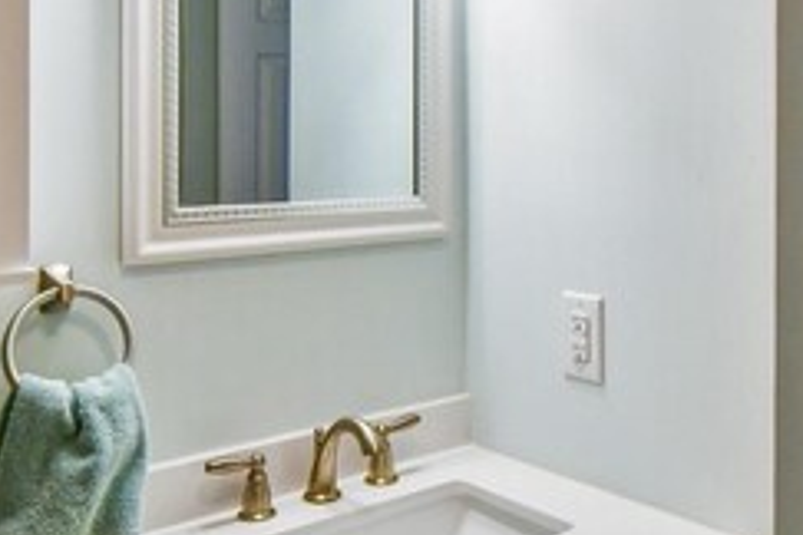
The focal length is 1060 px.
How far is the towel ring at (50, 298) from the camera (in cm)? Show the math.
Edges: (0, 342), (135, 342)
Physical size ≈ 17.0 cm
Apparent size = 135 − 0 = 135 px
Distance from the camera = focal length × physical size / apparent size = 1060 × 17.0 / 135 = 133.5 cm
